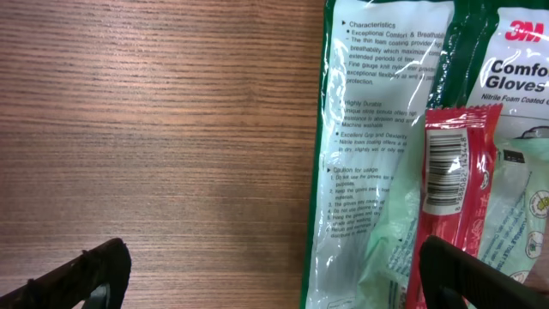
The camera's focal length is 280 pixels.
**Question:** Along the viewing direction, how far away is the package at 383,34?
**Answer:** 4.9 in

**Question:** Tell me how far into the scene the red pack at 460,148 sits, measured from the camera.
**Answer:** 3.9 in

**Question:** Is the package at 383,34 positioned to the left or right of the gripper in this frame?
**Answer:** right

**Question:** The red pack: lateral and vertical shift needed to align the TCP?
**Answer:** right: 2.6 in, up: 1.2 in

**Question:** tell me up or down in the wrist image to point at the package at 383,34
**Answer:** up

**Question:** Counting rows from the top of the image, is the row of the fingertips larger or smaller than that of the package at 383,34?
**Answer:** larger

